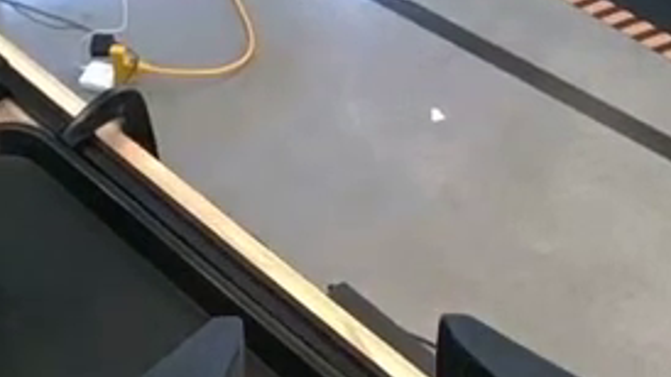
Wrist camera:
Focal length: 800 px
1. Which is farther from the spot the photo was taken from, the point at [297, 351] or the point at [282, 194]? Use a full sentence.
In this photo, of the point at [297, 351] and the point at [282, 194], the more distant one is the point at [282, 194].
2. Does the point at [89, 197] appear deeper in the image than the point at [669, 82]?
no
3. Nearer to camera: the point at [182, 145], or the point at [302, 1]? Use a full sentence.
The point at [182, 145] and the point at [302, 1] differ in depth, and the closer of them is the point at [182, 145].
